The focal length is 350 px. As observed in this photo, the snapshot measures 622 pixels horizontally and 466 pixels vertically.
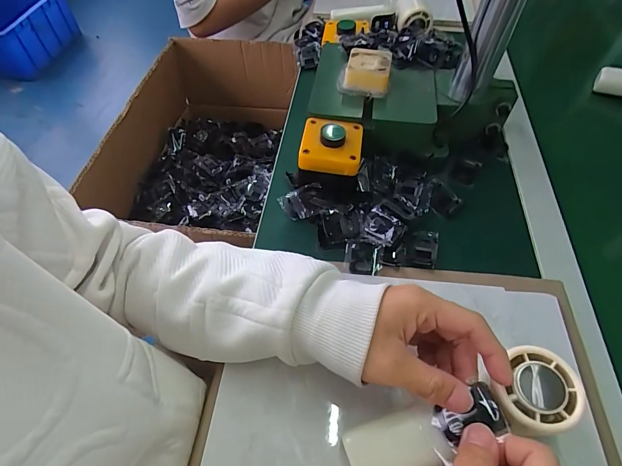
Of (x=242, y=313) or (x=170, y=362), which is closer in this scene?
(x=242, y=313)

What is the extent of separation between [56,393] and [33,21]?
99.27 inches

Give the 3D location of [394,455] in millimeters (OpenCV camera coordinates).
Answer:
(58, 154, 242)

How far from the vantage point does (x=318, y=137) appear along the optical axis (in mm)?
389

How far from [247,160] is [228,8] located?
12.79 inches

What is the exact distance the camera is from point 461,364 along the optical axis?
9.75 inches

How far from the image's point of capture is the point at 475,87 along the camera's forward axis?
42.4 centimetres

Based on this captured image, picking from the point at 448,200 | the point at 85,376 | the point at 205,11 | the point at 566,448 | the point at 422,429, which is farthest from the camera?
the point at 205,11

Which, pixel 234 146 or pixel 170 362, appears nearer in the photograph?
pixel 170 362

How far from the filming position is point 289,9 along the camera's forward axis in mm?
827

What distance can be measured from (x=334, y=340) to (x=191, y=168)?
0.503 meters

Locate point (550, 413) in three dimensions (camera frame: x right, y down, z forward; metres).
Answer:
(0.158, 0.119, 0.231)

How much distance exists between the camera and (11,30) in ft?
5.947

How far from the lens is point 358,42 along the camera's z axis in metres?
0.480

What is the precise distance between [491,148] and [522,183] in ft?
0.201

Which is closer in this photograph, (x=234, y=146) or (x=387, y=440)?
(x=387, y=440)

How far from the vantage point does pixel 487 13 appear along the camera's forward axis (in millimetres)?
364

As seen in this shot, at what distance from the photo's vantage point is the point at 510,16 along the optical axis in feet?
1.186

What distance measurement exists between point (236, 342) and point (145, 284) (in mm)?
101

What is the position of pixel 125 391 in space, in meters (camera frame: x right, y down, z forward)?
(-0.121, 0.103, 0.228)

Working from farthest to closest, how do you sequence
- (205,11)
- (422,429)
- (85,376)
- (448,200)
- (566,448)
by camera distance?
1. (205,11)
2. (448,200)
3. (566,448)
4. (422,429)
5. (85,376)

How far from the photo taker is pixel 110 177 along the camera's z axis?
0.646m

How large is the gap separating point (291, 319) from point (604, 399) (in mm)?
275
